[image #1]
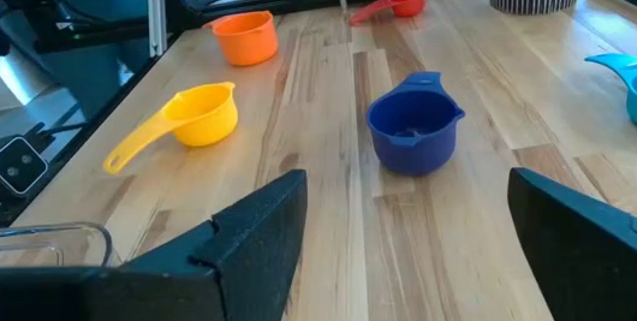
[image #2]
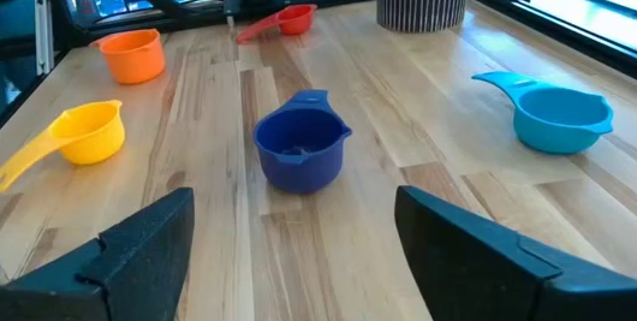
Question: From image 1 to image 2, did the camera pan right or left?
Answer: Right.

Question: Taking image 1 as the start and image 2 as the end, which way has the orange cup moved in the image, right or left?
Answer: Left.

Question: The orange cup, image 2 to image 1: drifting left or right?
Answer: Right.

